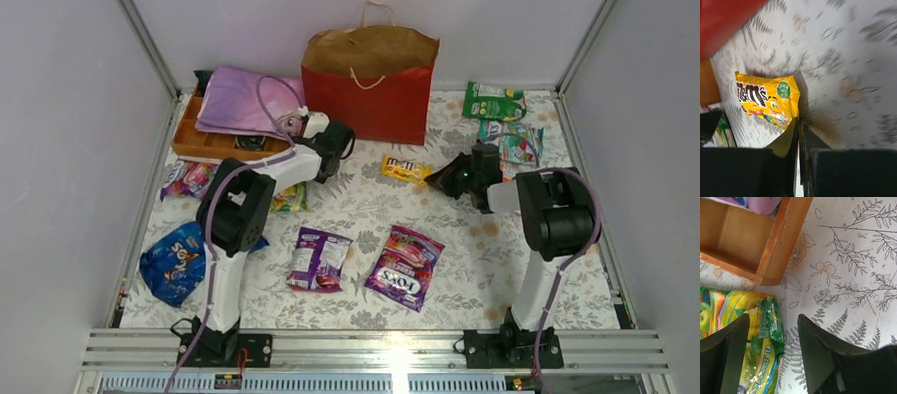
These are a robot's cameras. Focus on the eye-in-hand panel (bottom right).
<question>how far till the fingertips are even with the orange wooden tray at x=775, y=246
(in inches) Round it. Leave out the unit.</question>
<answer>1</answer>
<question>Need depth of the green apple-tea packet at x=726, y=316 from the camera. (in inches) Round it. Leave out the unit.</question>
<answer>6</answer>
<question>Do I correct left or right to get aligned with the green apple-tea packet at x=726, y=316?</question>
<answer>left</answer>
